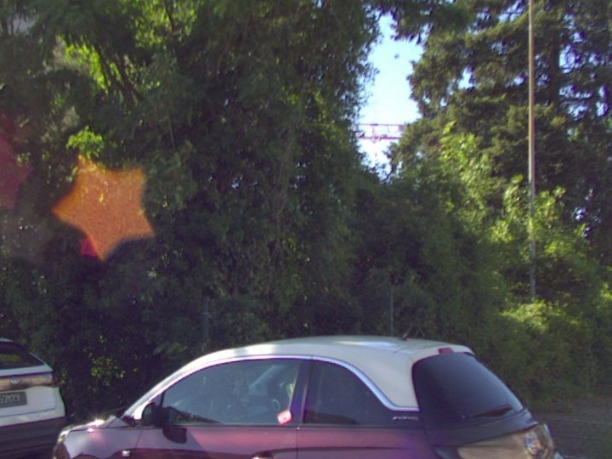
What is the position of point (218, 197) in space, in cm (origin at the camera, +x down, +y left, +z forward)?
(-42, 118, 1142)

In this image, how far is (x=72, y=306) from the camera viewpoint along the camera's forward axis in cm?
1178

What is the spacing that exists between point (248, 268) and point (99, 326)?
2403mm

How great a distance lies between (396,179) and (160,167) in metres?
6.60

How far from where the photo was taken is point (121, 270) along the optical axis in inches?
438

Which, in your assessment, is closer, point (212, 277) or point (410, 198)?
point (212, 277)

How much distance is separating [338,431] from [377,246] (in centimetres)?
1137

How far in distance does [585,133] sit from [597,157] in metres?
1.09

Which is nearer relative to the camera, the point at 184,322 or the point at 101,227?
the point at 184,322

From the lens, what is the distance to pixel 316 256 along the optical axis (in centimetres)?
1356

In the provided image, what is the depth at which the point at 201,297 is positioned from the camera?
11508 mm

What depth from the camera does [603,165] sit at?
29265mm

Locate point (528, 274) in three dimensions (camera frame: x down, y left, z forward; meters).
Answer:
(1.14, -5.51, 22.39)

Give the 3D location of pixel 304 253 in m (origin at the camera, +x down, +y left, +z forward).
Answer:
(0.38, 0.04, 13.48)

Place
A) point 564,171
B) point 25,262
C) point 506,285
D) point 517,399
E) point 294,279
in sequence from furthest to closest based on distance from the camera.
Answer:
point 564,171 → point 506,285 → point 294,279 → point 25,262 → point 517,399

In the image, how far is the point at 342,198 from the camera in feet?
44.6

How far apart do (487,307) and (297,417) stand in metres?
11.9

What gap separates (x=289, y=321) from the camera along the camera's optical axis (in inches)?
553

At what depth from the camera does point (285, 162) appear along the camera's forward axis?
11.6 m

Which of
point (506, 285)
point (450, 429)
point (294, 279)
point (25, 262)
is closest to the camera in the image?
point (450, 429)

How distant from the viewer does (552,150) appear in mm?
28576

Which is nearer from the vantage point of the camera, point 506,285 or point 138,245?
point 138,245

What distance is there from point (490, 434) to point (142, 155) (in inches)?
314
